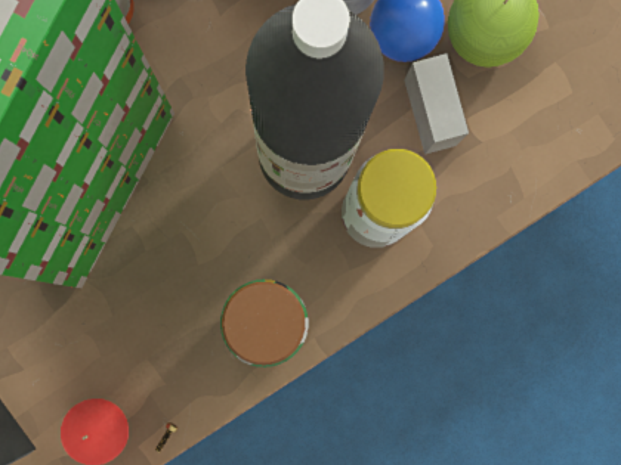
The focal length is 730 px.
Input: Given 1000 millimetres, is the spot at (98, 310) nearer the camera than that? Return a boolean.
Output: True
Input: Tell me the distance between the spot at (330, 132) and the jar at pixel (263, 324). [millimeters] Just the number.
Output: 164
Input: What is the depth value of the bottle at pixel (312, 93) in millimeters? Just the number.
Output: 443
